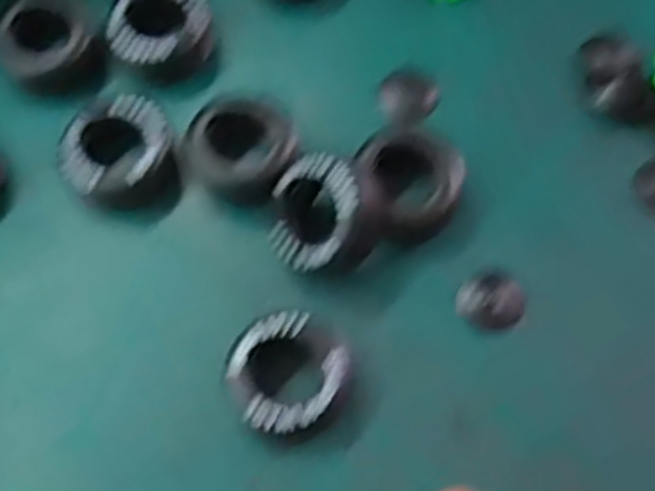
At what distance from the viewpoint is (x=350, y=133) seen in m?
0.408

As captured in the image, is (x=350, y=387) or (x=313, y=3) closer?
(x=350, y=387)

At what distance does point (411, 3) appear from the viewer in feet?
1.460

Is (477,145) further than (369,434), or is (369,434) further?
(477,145)

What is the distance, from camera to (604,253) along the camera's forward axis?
0.383 m

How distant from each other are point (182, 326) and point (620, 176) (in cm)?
20.9

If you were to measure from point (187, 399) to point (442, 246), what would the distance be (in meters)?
0.129

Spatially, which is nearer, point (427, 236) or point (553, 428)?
point (553, 428)

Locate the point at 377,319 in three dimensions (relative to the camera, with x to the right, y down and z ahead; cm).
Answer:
(2.2, 3.2, 38.3)

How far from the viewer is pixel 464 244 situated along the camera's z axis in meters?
0.392

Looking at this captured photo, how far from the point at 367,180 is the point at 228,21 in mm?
140

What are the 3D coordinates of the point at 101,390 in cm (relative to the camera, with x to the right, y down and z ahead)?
(-9.5, 6.2, 37.7)

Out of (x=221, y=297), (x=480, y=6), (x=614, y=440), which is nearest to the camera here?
(x=614, y=440)

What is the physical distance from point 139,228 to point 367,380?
0.124 m

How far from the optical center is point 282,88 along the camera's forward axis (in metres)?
0.428

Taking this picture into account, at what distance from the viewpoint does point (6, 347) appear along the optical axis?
388 millimetres

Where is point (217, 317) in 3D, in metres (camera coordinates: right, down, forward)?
(-0.048, 0.032, 0.388)

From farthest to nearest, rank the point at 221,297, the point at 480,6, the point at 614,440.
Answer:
1. the point at 480,6
2. the point at 221,297
3. the point at 614,440

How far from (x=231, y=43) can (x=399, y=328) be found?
17.4 centimetres

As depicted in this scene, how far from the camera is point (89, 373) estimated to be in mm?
380

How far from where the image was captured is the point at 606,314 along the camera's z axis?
0.371m

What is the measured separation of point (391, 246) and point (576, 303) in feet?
0.278

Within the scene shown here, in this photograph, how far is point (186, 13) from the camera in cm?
42.0
